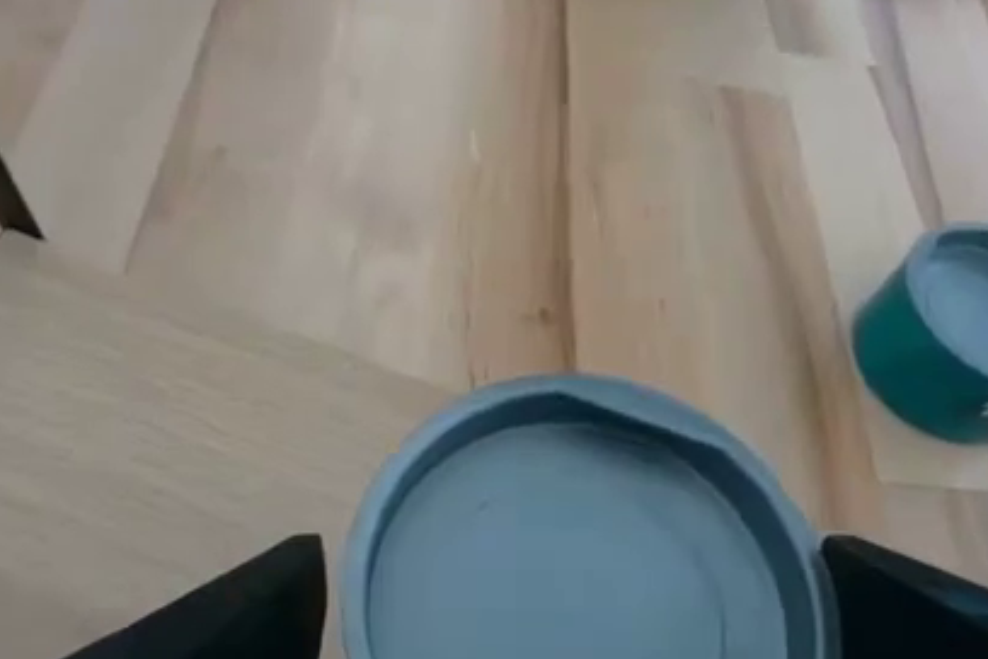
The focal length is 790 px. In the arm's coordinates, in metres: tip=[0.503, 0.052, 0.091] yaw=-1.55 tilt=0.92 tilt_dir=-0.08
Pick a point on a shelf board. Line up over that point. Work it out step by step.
Shelf board: at (56, 473)
Spot straight below the gripper: (586, 561)
Gap right in the image ≈ -0.096 m
Gap up in the image ≈ 0.033 m
Image right, in the arm's axes = (cos(yaw), sin(yaw)) = (cos(-1.55), sin(-1.55)) = (0.021, -1.000)
Image up, in the arm's axes = (-sin(yaw), cos(yaw)) = (1.000, 0.021)
Move = gap right * image right + gap up * image up = -0.096 * (0.021, -1.000) + 0.033 * (1.000, 0.021) = (0.031, 0.097) m
Target = tip + move = (0.503, 0.052) + (0.031, 0.097) = (0.534, 0.149) m
Length of the move = sqrt(0.031^2 + 0.097^2) = 0.102 m
Lined up already (within 0.02 m)? 0.102 >= 0.02, so no
